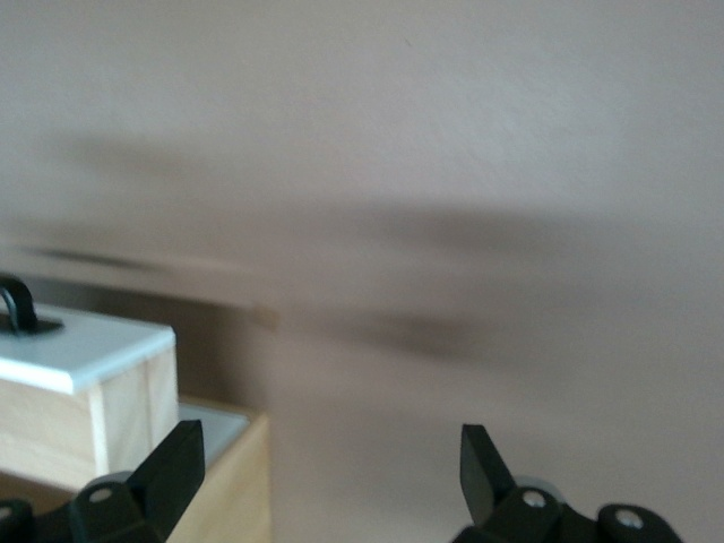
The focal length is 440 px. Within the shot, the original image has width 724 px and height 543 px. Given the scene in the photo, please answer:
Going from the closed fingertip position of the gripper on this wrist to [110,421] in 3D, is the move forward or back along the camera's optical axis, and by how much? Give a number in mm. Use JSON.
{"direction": "forward", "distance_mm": 125}

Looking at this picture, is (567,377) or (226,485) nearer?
(567,377)

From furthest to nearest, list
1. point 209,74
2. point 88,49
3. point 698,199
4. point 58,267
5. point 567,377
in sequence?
point 58,267 → point 88,49 → point 209,74 → point 567,377 → point 698,199

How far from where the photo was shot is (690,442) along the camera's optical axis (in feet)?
1.08

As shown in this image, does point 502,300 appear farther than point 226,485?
No

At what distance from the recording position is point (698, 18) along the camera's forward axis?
0.892 feet

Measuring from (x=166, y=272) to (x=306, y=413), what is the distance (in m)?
0.19

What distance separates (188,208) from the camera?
0.40 meters

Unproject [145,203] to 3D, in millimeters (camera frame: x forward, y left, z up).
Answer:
(413, 208, 67)

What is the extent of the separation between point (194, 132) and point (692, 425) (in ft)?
1.53

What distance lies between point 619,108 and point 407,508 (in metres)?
0.38

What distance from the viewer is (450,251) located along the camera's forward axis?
1.136 ft

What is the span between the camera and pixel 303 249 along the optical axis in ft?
1.25

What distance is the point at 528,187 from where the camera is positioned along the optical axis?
1.050 feet

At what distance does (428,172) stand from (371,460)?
26.9cm

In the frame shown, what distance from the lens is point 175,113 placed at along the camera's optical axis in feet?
1.26

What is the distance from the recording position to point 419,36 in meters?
0.32

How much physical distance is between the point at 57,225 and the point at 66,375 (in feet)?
0.89

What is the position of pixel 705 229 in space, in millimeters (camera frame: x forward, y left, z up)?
(296, -233, 30)

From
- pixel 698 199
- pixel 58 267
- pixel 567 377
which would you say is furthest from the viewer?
pixel 58 267

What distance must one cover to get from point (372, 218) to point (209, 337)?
0.670ft

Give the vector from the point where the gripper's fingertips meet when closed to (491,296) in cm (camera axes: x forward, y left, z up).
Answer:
(18.2, -11.1, 4.1)

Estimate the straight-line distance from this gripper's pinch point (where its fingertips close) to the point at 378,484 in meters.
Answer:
0.29

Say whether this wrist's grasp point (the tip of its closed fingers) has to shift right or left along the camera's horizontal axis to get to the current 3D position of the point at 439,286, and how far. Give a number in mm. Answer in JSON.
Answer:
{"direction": "right", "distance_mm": 71}

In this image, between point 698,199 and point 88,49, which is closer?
point 698,199

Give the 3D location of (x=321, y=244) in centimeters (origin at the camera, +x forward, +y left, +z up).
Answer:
(37.5, 3.7, 2.4)

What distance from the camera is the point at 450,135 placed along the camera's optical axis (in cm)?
32.7
